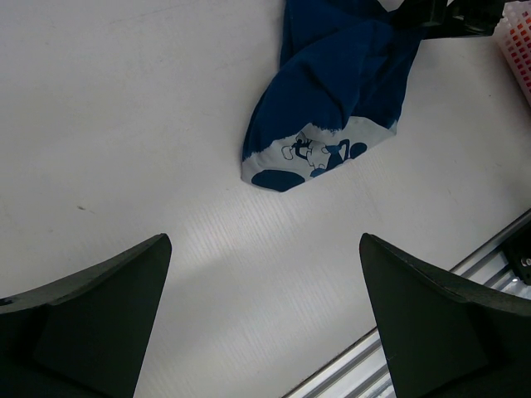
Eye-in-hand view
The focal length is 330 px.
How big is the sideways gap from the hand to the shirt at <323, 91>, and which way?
right: 2.3 inches
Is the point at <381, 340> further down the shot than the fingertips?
yes
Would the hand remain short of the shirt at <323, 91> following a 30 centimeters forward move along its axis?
no
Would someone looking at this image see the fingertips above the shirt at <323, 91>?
no
